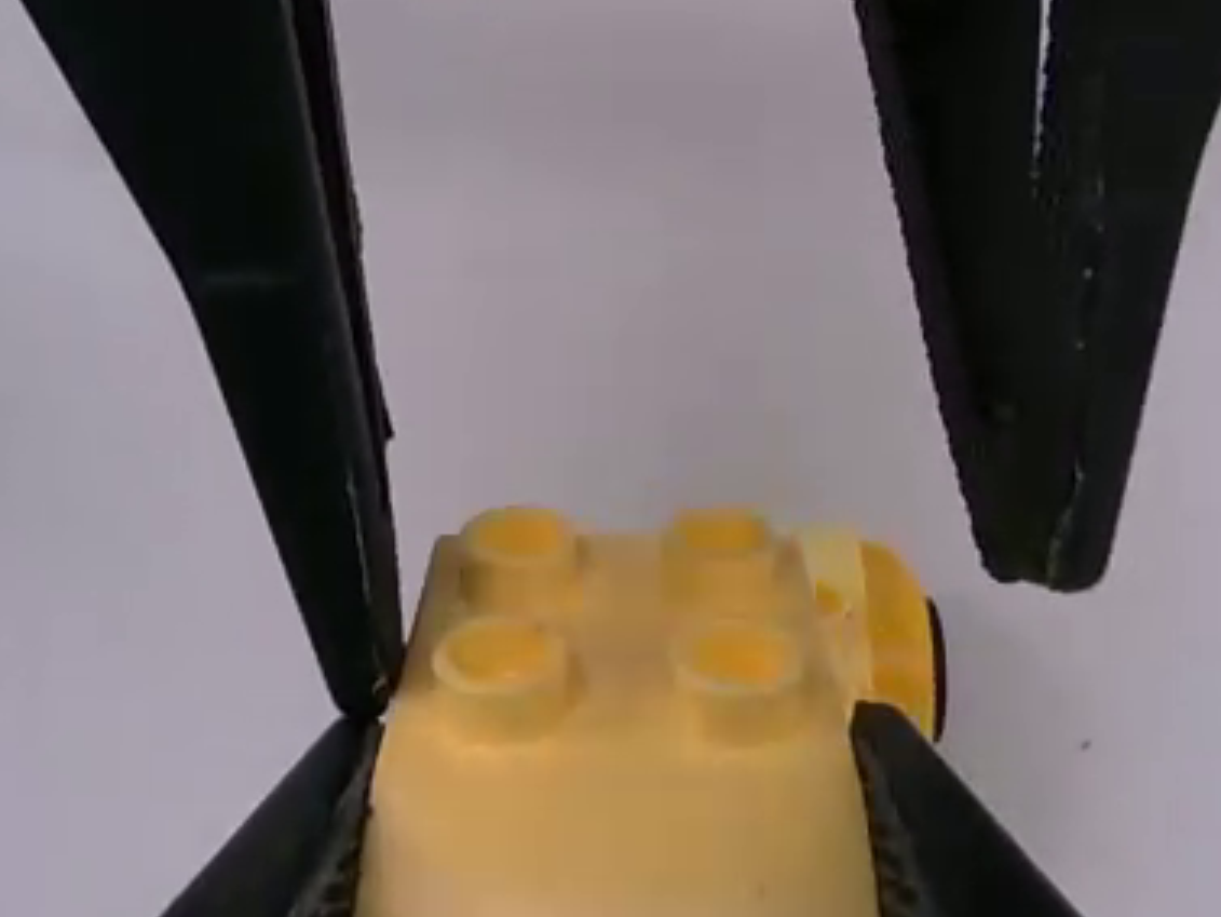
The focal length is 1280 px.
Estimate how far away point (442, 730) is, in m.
0.082
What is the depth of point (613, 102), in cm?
34.4
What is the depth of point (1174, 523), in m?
0.260
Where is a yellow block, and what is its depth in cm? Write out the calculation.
Location: (620, 882)
Edges: (374, 793), (859, 793)
Size in pixels = 859 - 374 = 485 px
Actual size ≈ 3.0 cm
Distance = focal length × actual size / size in pixels = 1280 × 3.0 / 485 = 7.9 cm
